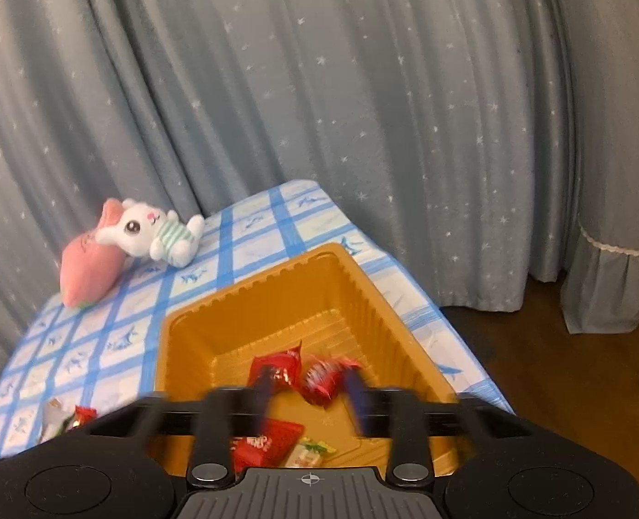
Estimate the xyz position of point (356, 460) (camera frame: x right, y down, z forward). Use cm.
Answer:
(2.9, 14.9, 22.5)

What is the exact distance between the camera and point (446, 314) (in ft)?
4.15

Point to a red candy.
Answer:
[322, 380]

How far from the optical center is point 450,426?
7.6 cm

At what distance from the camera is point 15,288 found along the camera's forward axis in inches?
29.09

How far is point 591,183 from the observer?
2.638 ft

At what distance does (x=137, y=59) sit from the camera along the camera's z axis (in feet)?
2.02

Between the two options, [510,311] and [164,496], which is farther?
[510,311]

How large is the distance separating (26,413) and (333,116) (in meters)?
0.88

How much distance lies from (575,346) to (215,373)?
121.2 centimetres

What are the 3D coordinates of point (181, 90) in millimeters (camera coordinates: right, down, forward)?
(-292, -372, 638)

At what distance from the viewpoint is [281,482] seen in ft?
0.17

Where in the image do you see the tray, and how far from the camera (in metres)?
(201, 341), 0.355 metres

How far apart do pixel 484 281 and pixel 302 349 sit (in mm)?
1002

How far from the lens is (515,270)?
3.511ft

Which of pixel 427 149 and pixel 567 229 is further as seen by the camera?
pixel 567 229

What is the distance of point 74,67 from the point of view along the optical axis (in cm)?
51.6

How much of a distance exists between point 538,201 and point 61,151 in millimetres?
1484

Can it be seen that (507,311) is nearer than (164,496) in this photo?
No
